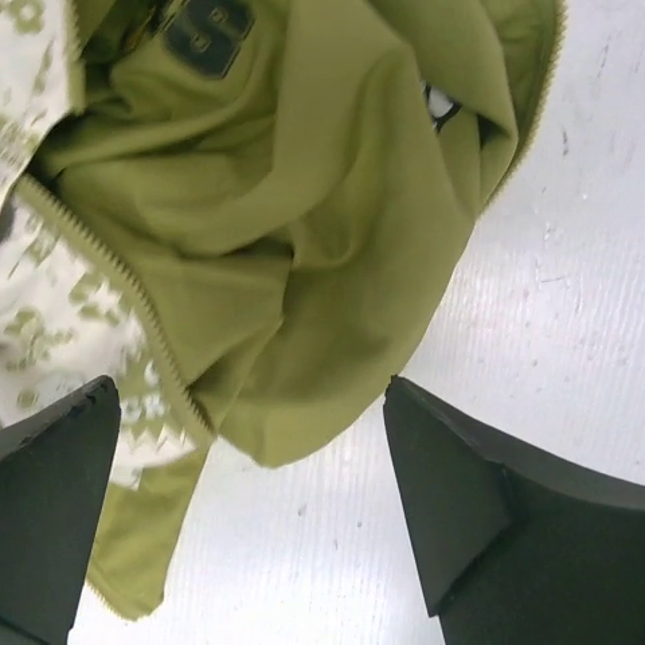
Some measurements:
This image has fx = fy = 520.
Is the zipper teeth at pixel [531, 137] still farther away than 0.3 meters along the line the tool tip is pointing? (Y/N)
N
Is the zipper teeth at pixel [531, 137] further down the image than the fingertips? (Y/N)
N.
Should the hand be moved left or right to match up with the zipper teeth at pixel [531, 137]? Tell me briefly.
Right, that's it.
